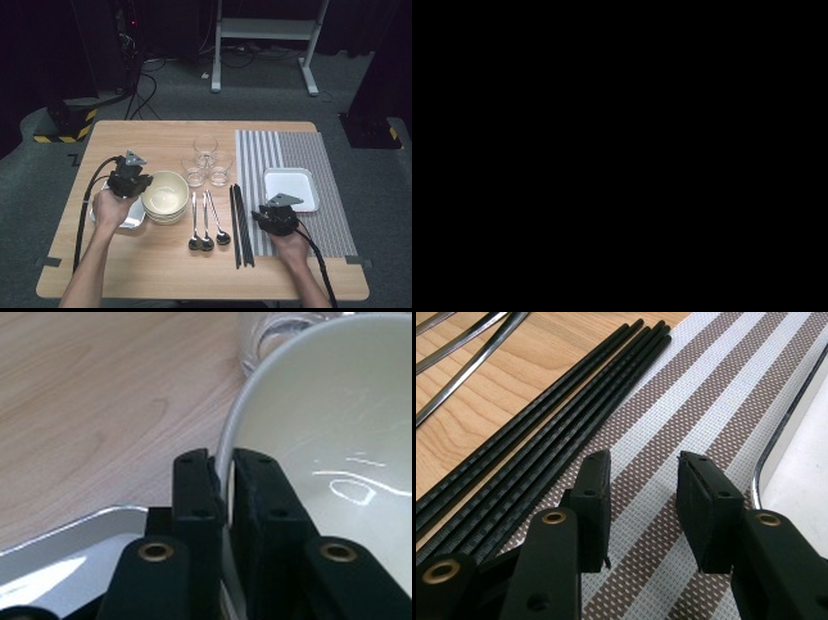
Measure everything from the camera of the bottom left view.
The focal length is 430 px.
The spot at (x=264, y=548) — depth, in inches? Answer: About 3.1 inches.
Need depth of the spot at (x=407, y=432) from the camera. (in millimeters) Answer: About 183 millimeters.
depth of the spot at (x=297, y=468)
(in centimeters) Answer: About 18.1 centimeters.
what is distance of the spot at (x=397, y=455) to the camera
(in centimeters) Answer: About 18.7 centimeters.
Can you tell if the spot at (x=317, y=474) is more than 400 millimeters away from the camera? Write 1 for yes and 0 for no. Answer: 0
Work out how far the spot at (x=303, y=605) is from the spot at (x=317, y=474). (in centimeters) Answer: About 11.5 centimeters.
